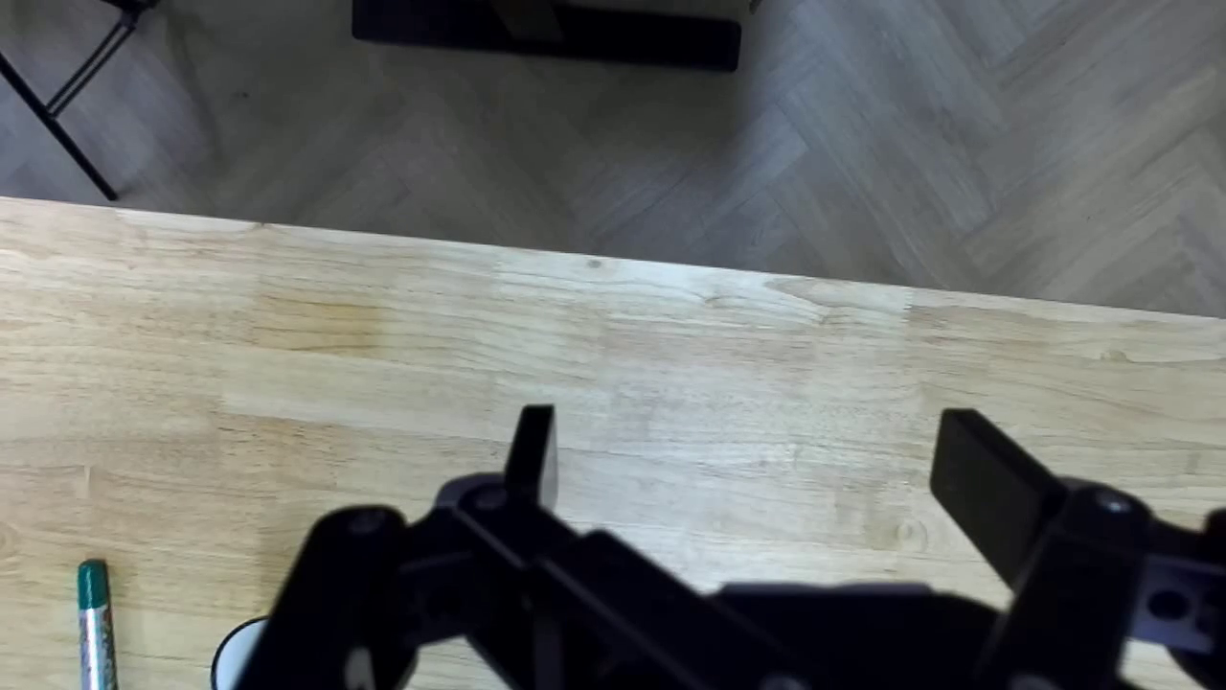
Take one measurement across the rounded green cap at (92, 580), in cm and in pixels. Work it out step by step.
True size ≈ 3.5 cm
Edge pixels: (91, 560), (94, 608)
Size in pixels = √((94 − 91)² + (608 − 560)²) = 48 px
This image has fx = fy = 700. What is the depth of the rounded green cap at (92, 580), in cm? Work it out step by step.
Depth = focal length × true size / size in pixels = 700 × 3.5 / 48 = 51.0 cm
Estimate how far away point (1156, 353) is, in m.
0.484
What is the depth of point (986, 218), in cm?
128.3
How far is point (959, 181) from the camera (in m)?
1.277
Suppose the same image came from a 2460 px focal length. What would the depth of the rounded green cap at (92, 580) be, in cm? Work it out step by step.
Depth = focal length × true size / size in pixels = 2460 × 3.5 / 48 = 179.4 cm
